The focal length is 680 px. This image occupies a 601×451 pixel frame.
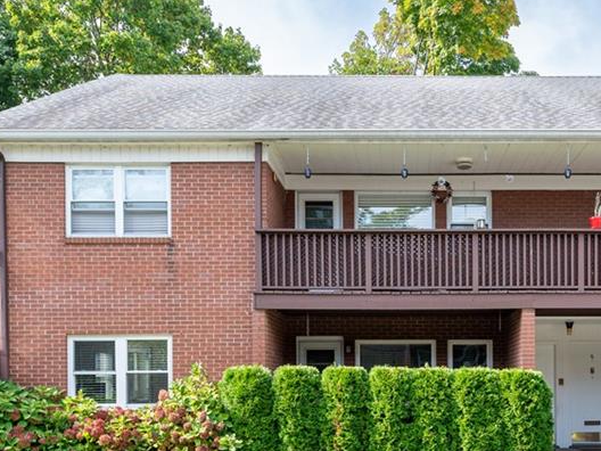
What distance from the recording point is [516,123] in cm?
1190

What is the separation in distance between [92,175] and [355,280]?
194 inches

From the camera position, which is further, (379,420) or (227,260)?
(227,260)

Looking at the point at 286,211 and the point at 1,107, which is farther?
the point at 1,107

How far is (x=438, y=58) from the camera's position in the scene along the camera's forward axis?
26.3 meters

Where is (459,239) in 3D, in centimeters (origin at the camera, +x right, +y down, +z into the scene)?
(274, 24, 1146)

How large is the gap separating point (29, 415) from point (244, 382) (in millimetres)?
3355

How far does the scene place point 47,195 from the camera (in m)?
12.3

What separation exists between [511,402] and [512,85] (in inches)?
325

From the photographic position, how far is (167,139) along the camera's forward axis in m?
11.9

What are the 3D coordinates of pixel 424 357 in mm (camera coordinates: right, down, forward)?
(2570, 2730, 13727)

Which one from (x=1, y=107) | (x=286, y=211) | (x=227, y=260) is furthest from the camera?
(x=1, y=107)

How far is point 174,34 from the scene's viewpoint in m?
27.5

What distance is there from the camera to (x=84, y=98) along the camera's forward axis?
1417 centimetres

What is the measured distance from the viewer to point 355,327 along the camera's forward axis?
13.8 metres

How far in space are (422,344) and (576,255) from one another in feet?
12.7

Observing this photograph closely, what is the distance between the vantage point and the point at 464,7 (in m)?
26.2

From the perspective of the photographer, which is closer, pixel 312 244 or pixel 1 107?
pixel 312 244

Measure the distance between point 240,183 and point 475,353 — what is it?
19.4 feet

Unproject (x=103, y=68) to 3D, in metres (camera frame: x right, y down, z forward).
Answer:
(-7.20, -5.72, 26.52)

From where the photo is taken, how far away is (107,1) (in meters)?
27.3

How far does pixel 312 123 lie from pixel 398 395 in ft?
16.4

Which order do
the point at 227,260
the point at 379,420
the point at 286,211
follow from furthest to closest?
the point at 286,211, the point at 227,260, the point at 379,420
